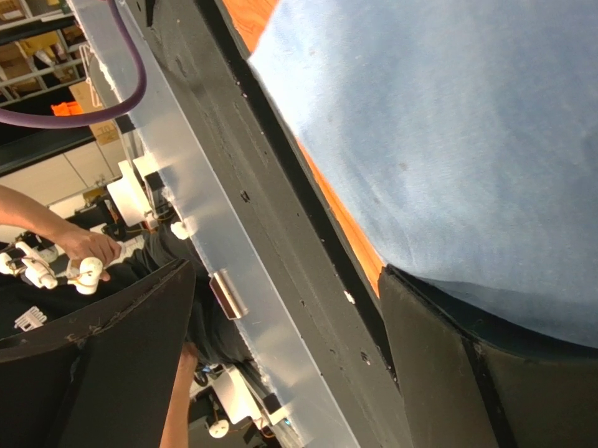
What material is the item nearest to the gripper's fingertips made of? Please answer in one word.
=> Fabric
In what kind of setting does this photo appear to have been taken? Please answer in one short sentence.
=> It appears to have been taken in an indoor workspace with shelving and equipment in the background.
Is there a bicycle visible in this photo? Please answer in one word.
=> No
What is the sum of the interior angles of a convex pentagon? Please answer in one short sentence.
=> The interior angles of a convex pentagon add up to 540 degrees.
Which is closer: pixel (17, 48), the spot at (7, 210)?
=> The spot at (7, 210)
